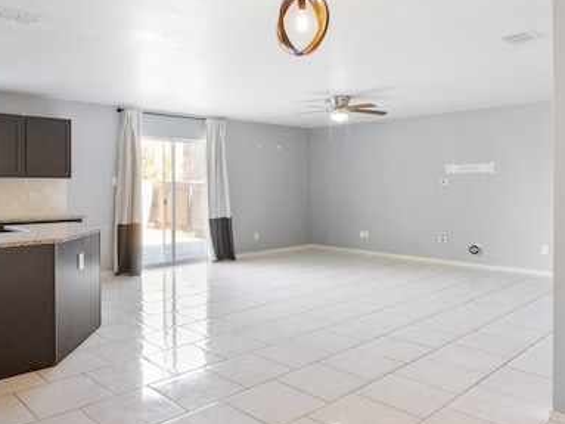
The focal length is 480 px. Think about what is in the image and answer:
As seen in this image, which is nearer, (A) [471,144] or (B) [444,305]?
(B) [444,305]

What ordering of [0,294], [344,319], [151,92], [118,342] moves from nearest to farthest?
[0,294] → [118,342] → [344,319] → [151,92]

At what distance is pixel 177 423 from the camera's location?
262 cm

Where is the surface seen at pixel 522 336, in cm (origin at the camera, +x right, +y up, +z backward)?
(203, -105, -448)

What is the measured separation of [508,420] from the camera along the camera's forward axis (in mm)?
2903

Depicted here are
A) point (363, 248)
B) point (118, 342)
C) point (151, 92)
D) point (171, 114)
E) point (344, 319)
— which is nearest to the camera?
point (118, 342)

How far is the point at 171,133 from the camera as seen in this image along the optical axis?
24.9 feet

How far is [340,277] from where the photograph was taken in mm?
6880

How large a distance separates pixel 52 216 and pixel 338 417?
4.43 metres

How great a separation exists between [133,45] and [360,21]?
71.8 inches

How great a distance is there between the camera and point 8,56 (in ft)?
13.1

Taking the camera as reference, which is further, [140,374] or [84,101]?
[84,101]

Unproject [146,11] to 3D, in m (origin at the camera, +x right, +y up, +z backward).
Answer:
(-0.92, 1.36, -3.09)

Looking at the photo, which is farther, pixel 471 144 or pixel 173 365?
pixel 471 144

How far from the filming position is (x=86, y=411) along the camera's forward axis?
2.66m

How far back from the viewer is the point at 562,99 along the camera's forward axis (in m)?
2.75

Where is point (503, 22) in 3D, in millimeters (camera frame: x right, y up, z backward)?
(1605, 1399, -3719)

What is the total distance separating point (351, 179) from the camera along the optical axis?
30.2 ft

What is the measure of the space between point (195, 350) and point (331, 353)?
1.05 metres

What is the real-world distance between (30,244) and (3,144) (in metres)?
2.84

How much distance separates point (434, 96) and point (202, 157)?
12.1 ft

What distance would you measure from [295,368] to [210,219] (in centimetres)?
475

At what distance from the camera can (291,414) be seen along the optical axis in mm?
2801
